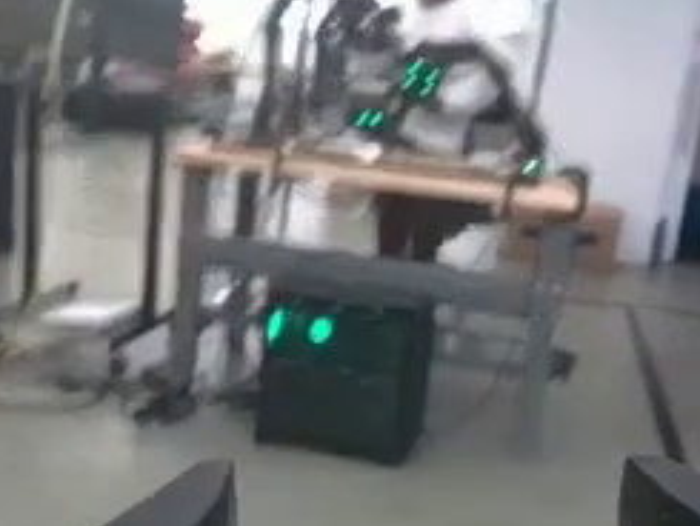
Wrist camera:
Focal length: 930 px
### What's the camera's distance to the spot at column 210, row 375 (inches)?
127 in

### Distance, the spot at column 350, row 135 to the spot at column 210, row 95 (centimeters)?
54 cm

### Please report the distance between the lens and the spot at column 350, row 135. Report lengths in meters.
3.26 m

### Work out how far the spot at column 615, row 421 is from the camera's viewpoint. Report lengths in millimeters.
3358 mm

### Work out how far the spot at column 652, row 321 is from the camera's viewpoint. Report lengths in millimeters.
4878 mm

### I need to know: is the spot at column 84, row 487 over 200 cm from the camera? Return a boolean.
True

